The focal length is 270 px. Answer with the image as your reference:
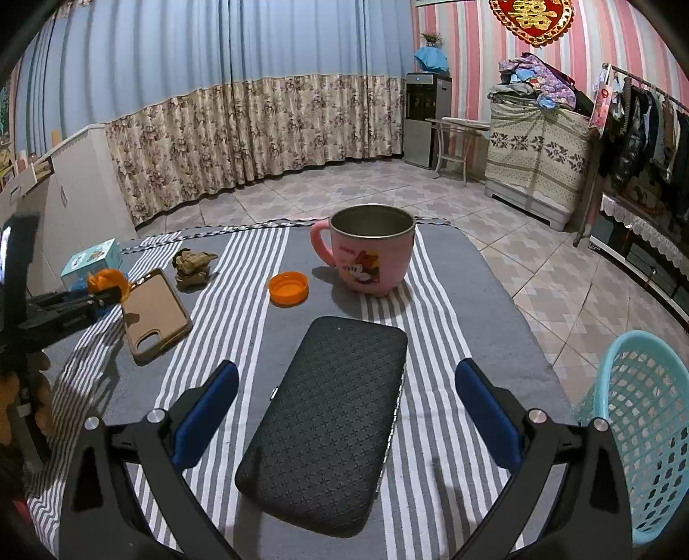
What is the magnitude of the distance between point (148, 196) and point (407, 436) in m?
2.338

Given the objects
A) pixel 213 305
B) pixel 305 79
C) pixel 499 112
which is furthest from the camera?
pixel 305 79

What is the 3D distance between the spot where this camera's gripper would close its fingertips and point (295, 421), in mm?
61

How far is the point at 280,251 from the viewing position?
32.5 centimetres

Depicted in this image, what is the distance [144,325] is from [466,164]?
2580mm

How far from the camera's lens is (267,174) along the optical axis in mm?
2247

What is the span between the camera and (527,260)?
112.7 centimetres

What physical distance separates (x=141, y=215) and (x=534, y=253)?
9.035 ft

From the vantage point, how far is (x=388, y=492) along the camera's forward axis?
0.390ft

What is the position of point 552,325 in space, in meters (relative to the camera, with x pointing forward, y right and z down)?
(0.793, 0.807, 0.164)

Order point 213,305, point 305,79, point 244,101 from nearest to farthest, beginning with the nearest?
point 213,305 < point 244,101 < point 305,79

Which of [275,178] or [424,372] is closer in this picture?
[424,372]

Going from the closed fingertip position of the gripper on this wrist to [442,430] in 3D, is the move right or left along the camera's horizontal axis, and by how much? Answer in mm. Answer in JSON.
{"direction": "right", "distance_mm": 63}

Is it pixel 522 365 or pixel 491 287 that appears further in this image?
pixel 491 287

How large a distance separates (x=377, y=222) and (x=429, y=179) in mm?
2164

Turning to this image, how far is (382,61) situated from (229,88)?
152.5 cm

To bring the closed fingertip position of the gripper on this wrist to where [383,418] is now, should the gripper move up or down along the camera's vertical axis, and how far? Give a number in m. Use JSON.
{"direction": "down", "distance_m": 0.046}

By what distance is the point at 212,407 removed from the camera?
0.256 feet

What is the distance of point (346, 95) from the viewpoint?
208.1cm

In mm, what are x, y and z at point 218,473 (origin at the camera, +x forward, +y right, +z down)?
(125, -83, 124)

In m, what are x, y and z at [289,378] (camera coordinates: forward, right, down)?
(0.172, -0.039, 0.066)

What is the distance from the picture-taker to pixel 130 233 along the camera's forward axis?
1.331m

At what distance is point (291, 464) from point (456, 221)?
1581mm

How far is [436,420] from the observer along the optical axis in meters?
0.155

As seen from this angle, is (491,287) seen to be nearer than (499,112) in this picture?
Yes

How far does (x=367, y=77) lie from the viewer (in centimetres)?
202.0

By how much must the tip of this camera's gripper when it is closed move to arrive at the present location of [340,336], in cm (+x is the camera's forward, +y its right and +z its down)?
(7.0, -0.5, 0.4)
